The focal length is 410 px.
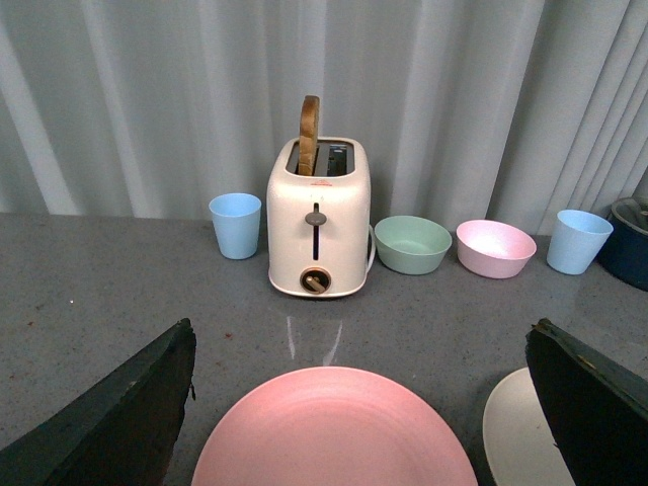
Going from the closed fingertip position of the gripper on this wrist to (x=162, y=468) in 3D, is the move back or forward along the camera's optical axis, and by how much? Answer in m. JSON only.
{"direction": "back", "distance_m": 0.018}

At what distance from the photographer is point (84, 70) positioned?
0.61m

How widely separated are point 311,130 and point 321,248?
145 millimetres

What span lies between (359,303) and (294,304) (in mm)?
89

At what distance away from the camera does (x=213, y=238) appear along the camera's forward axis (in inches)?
27.12

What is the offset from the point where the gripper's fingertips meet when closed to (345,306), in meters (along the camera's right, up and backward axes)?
(0.021, -0.056, -0.444)

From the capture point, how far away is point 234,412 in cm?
37.5

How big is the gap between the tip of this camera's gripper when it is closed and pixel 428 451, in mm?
316

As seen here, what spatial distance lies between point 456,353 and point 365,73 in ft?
1.41

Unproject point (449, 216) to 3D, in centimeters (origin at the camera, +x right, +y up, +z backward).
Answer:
(22.0, 5.8, -70.9)

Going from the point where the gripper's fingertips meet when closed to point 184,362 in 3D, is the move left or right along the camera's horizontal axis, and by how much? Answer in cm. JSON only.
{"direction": "left", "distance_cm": 4.1}

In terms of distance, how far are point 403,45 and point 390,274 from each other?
33.2cm

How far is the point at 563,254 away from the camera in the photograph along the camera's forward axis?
2.013 ft

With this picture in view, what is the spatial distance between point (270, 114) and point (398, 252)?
0.30 metres

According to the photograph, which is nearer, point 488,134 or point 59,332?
point 59,332

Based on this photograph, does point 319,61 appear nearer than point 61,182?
Yes

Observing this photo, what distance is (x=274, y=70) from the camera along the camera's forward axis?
0.61 m

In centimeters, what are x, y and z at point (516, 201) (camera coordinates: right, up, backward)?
(33.2, 8.1, -69.2)

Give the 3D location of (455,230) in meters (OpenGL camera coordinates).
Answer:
(0.234, 0.033, -0.719)

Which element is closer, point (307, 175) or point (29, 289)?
point (307, 175)

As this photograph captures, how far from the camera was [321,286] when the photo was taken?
1.684 ft

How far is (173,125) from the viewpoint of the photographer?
66.3 centimetres

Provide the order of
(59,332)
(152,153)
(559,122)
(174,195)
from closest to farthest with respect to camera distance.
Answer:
(59,332) → (559,122) → (152,153) → (174,195)

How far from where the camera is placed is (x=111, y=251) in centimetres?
64.2

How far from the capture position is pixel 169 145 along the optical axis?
26.81 inches

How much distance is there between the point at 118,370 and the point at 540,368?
0.299 feet

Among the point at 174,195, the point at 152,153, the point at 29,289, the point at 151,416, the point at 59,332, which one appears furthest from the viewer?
the point at 174,195
